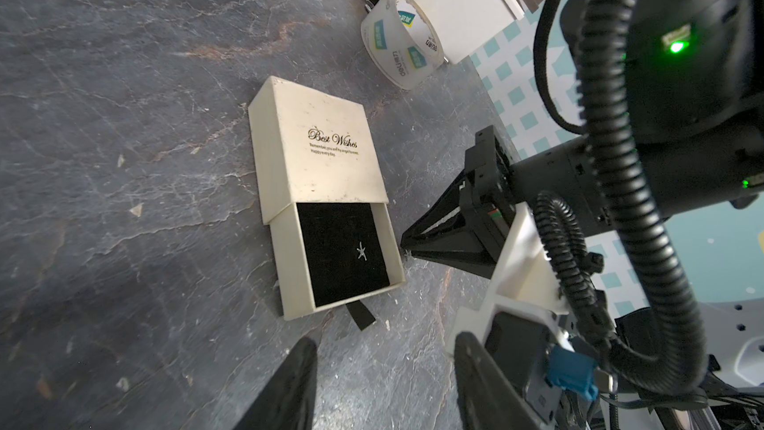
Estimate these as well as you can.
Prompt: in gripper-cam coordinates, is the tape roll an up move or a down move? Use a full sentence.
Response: In the gripper's camera frame, the direction toward the tape roll is up.

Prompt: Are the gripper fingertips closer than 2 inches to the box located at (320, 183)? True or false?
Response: False.

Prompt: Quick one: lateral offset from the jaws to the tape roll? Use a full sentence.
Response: The lateral shift required before the jaws line up with the tape roll is 0.7 inches right.

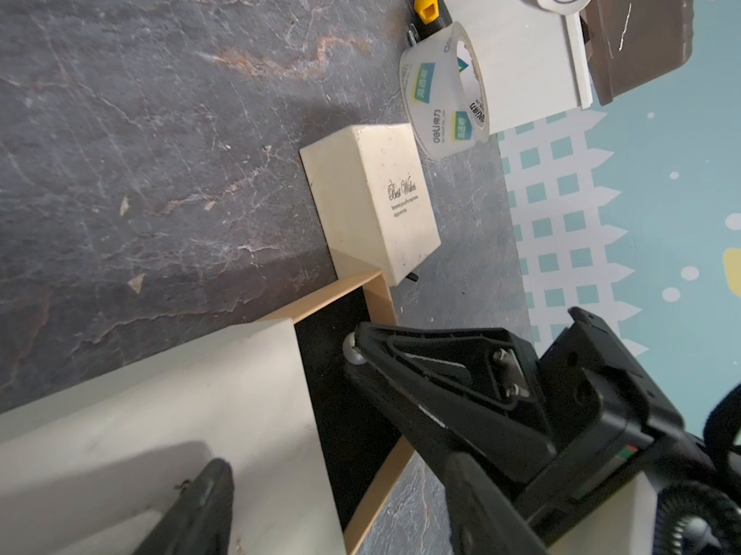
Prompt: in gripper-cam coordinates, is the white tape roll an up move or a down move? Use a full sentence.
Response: In the gripper's camera frame, the direction toward the white tape roll is up.

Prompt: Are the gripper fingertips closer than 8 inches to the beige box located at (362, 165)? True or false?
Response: True.

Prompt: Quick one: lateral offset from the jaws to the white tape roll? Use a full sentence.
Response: The lateral shift required before the jaws line up with the white tape roll is 3.6 inches right.

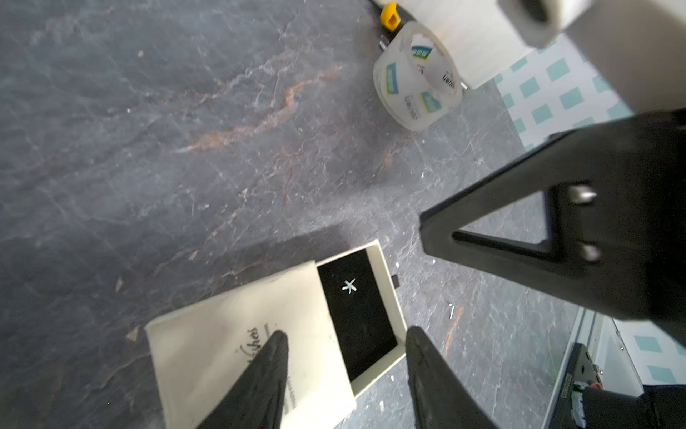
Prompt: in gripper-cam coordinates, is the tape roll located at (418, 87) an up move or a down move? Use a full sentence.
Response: In the gripper's camera frame, the direction toward the tape roll located at (418, 87) is up.

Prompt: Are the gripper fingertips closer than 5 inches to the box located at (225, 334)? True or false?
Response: True.

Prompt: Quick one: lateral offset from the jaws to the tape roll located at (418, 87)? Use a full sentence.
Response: The lateral shift required before the jaws line up with the tape roll located at (418, 87) is 3.0 inches right.

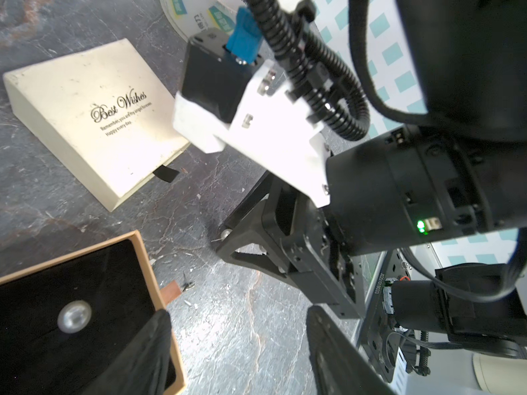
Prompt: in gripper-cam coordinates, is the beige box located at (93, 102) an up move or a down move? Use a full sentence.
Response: In the gripper's camera frame, the direction toward the beige box located at (93, 102) is up.

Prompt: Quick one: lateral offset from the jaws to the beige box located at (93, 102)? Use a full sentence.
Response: The lateral shift required before the jaws line up with the beige box located at (93, 102) is 3.4 inches left.

